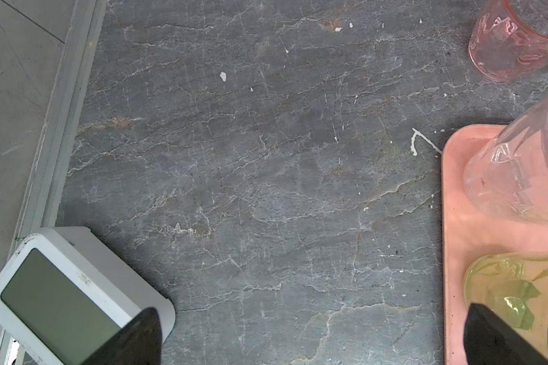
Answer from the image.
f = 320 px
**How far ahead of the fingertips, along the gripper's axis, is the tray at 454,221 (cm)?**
16.6 cm.

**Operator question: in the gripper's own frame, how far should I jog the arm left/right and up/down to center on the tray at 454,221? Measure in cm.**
Go 12.9 cm to the right and 9.8 cm down.

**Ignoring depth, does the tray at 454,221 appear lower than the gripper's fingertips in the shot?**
No.

